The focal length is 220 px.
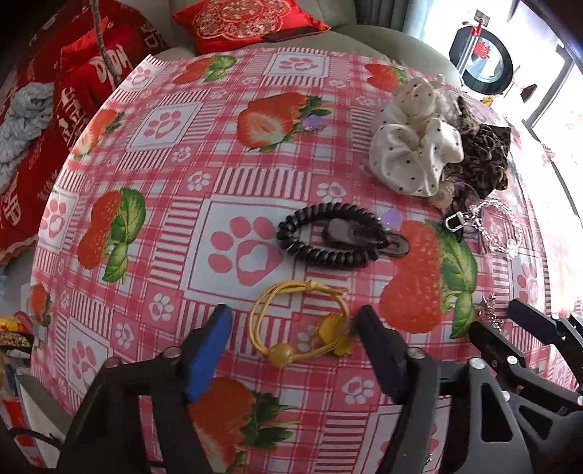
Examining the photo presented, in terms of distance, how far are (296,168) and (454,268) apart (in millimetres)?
134

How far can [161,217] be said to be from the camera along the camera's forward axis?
143 mm

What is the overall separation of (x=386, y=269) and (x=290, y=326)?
0.220 ft

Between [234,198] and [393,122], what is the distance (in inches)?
5.11

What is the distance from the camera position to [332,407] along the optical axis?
0.341ft

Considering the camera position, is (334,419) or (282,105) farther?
(282,105)

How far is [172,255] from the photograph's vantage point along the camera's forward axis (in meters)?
0.134

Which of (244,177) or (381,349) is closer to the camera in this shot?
(381,349)

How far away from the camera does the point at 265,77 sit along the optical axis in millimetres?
201

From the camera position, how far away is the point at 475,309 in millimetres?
119

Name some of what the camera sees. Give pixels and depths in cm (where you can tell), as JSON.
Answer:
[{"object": "yellow cord bracelet", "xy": [302, 321]}, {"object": "red blanket", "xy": [68, 124]}, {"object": "pink strawberry-and-paw cloth", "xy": [164, 120], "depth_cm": 18.2}, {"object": "black coil hair tie", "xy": [328, 237]}]

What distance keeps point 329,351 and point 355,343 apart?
1.5 centimetres

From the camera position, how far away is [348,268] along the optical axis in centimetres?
12.7

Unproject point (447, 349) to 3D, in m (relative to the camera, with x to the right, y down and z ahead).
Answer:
(0.101, 0.066, 0.112)

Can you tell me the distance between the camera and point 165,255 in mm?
134

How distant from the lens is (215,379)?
110 millimetres

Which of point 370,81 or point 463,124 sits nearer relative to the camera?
point 463,124

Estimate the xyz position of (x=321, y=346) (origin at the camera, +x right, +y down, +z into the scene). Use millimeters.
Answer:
(15, 52, 112)
